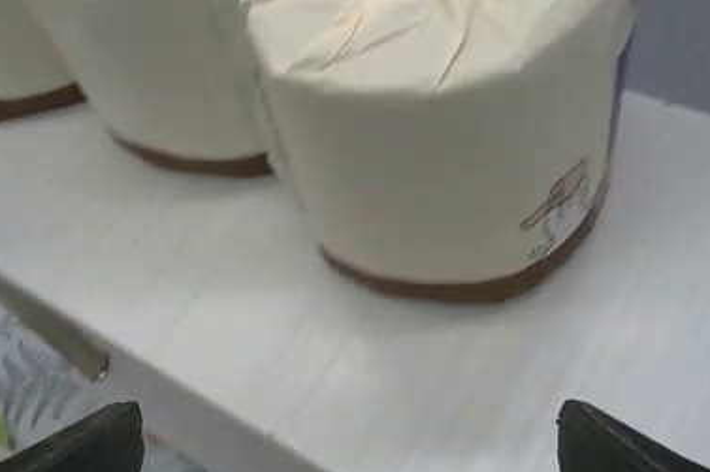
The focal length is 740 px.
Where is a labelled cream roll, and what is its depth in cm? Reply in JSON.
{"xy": [439, 4], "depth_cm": 18.3}
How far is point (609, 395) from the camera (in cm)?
24.2
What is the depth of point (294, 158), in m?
0.219
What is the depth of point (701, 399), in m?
0.236
